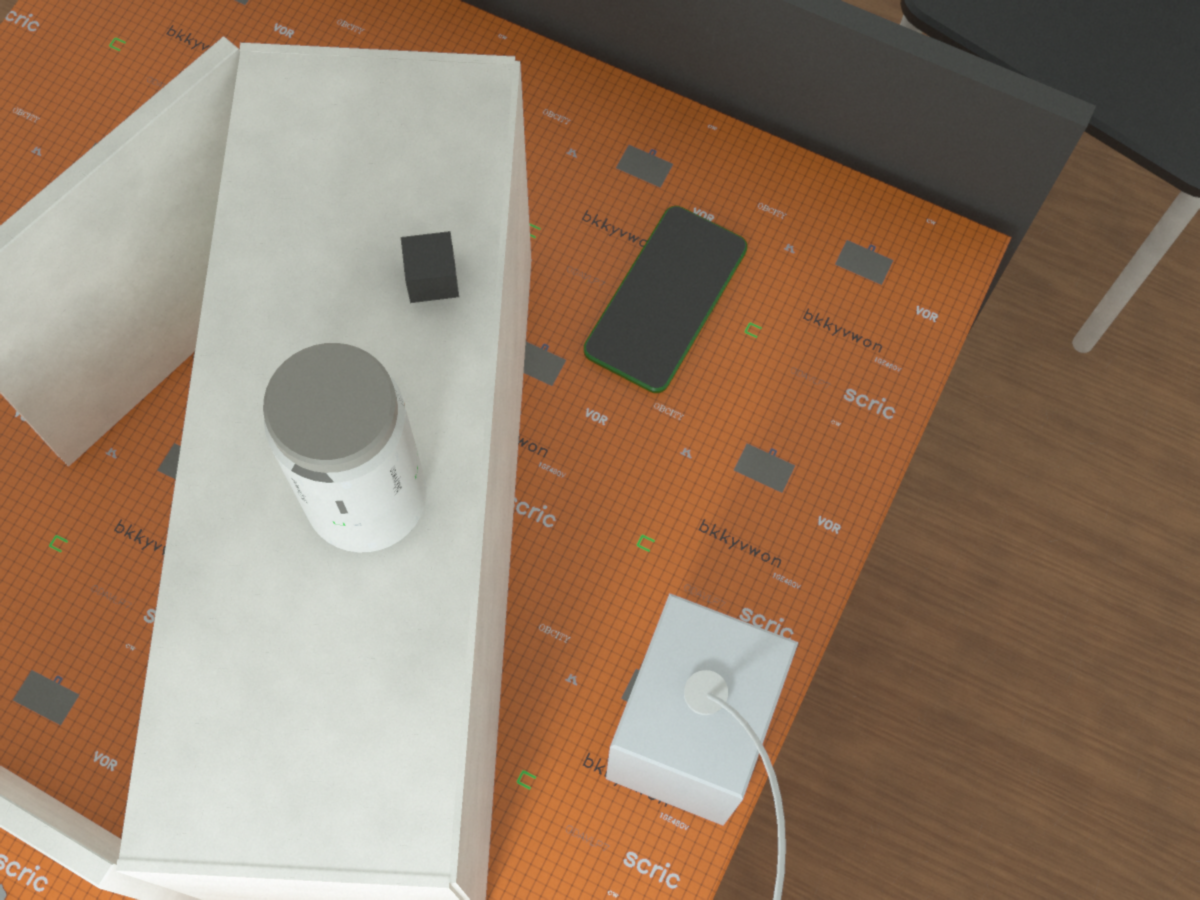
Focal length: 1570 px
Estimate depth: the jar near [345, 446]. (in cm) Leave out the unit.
75.9

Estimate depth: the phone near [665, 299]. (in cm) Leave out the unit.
125.2

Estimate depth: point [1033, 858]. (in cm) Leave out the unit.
192.9

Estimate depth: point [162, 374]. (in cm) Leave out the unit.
122.0

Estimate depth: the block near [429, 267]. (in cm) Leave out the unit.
92.3

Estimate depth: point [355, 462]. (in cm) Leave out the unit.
76.3

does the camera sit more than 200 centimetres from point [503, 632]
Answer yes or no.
No

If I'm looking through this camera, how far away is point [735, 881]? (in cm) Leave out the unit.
191.4

